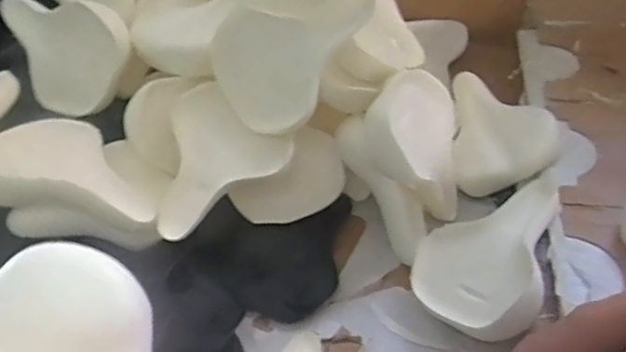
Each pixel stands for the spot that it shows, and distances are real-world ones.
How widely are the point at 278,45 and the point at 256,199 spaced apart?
0.777 ft

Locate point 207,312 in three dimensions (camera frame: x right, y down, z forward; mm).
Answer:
(-150, 194, 869)

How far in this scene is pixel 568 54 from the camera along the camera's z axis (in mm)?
1174

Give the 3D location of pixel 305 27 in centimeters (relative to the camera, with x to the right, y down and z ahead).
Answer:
(-1.1, -21.4, 88.1)

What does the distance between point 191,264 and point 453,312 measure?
379 millimetres

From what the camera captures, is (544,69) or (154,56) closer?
(154,56)

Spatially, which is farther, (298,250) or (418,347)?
(298,250)

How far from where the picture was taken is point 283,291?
0.92 meters

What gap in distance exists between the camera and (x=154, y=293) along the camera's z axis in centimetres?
84.6

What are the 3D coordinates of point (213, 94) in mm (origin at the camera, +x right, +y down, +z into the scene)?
(-148, -122, 914)

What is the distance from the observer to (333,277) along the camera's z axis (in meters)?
0.94

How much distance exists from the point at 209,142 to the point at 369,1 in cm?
31.1

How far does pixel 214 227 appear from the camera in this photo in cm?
93.2

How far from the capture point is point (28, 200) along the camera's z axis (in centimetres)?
81.5

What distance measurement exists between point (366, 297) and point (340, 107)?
0.951ft

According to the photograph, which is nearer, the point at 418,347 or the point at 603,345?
the point at 603,345

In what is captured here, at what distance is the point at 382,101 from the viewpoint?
0.90m

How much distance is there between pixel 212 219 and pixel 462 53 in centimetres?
67.6

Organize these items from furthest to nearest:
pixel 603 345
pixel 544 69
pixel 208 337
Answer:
pixel 544 69 → pixel 208 337 → pixel 603 345

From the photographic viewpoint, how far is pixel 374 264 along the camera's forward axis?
951 mm

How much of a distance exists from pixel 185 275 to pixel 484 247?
43.4 centimetres

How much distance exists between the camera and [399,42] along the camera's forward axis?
102.3 centimetres

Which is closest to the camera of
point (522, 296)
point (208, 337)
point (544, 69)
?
point (522, 296)
